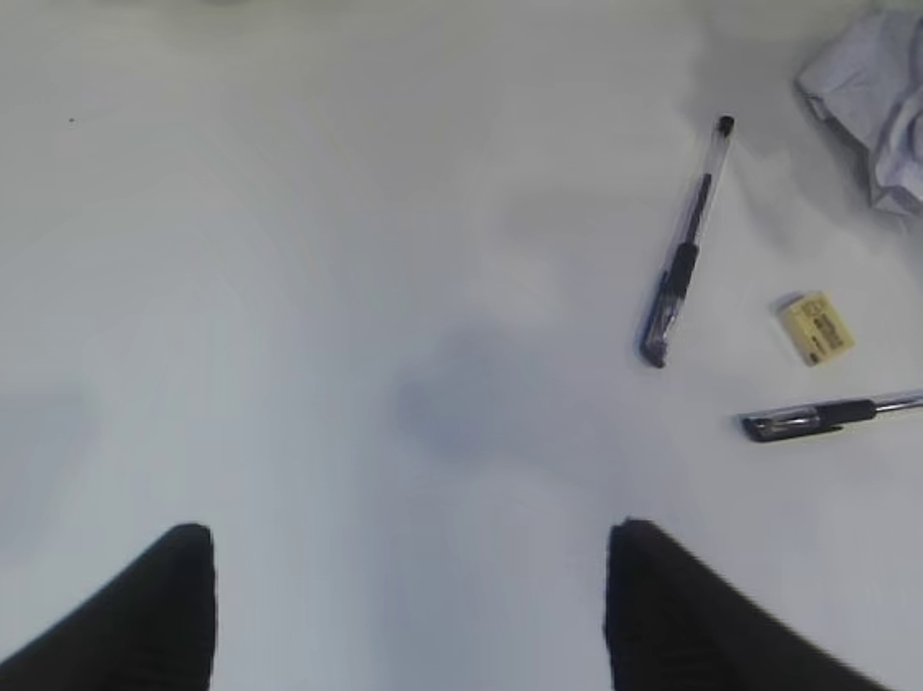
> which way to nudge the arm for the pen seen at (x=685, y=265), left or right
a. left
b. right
b
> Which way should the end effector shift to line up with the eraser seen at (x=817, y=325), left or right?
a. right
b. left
a
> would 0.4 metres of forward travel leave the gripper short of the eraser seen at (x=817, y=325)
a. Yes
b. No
b
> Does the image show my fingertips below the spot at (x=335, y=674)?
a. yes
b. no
b
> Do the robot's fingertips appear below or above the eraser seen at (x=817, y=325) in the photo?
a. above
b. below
b
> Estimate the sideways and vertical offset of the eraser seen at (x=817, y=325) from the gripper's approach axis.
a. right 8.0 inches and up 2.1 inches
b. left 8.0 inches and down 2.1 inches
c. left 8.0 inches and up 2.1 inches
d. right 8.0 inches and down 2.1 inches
d
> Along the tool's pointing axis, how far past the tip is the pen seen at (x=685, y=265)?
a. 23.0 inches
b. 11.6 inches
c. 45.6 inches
b
